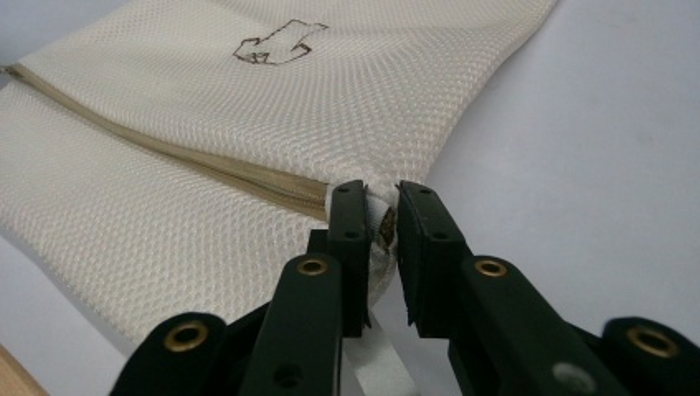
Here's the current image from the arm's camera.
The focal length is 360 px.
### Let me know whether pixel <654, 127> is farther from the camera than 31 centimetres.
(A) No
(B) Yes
(A)

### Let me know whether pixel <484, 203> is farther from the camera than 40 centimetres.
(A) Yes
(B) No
(B)

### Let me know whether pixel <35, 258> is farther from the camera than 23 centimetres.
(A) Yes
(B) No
(B)

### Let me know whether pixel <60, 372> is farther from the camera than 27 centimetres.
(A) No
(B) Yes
(A)

